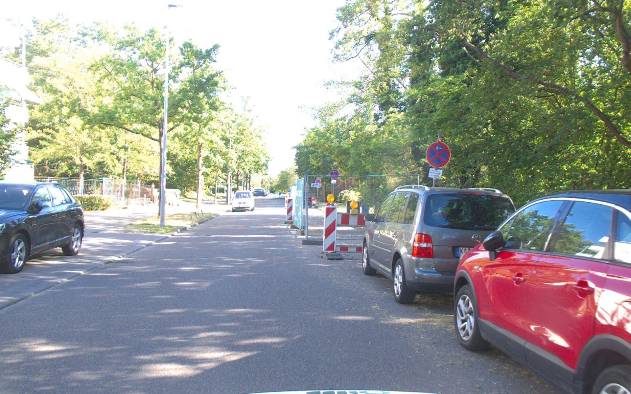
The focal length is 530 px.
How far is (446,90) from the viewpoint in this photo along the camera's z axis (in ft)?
51.0

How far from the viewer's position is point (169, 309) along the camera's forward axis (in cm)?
698

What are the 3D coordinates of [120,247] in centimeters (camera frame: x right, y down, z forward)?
(-552, 140, 1459)

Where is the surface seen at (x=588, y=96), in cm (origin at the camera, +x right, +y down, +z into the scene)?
(554, -192, 1096)

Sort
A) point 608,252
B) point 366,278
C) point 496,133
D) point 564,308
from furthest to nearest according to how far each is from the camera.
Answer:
point 496,133 → point 366,278 → point 564,308 → point 608,252

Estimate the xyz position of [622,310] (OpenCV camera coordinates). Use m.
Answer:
(1.67, 0.62, 2.93)

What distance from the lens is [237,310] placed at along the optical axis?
688 centimetres

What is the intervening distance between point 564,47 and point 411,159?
13.0 metres

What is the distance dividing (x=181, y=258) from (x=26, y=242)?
11.3ft

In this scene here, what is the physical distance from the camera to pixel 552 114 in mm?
11604

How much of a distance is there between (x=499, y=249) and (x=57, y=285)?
288 inches

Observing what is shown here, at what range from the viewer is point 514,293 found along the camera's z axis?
449 centimetres

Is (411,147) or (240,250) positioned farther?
(411,147)

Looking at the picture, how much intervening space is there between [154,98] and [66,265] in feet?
44.2

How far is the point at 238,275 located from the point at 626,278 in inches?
298

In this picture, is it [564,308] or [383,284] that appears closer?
[564,308]

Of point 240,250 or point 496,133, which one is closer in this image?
point 496,133

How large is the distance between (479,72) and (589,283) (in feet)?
38.6

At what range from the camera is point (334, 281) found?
928cm

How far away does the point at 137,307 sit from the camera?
713 centimetres

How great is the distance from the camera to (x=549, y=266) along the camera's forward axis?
3.87 meters

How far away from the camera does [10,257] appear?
30.4 ft

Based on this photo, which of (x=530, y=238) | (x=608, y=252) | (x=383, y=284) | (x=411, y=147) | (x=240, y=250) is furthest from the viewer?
(x=411, y=147)
